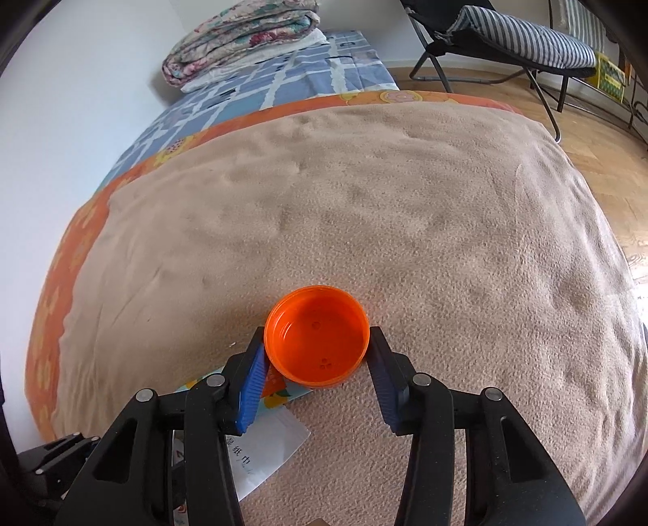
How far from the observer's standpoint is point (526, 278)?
11.3 cm

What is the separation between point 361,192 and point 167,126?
0.756m

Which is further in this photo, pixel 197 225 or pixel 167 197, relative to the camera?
pixel 167 197

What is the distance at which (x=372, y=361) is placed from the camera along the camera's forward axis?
0.099m

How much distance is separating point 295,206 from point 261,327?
3.91 inches

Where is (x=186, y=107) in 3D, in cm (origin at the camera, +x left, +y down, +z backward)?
(44.5, -54.4, -62.4)

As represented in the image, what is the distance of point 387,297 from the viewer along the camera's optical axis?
0.430ft

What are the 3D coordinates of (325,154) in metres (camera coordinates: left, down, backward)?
(-0.005, -0.101, -0.204)

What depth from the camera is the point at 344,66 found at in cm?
43.1

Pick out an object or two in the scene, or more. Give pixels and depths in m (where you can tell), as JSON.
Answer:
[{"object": "fruit-printed packet", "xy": [280, 390], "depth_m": 0.112}, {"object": "folded quilt", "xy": [242, 36]}, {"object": "orange plastic lid", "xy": [317, 333], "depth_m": 0.113}, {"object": "tan fleece blanket", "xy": [405, 211], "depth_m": 0.155}, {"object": "striped folding chair", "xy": [522, 36]}, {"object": "clear tissue wrapper", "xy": [267, 452]}]

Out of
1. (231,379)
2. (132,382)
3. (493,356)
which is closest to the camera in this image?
(231,379)

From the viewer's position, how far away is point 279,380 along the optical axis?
113 mm

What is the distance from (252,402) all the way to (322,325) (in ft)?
0.160

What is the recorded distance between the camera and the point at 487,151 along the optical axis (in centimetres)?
16.7

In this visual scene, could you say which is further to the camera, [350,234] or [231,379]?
[350,234]

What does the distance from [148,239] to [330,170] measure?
0.194 metres

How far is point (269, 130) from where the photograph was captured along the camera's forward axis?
0.819 ft

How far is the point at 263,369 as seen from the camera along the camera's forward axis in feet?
0.323
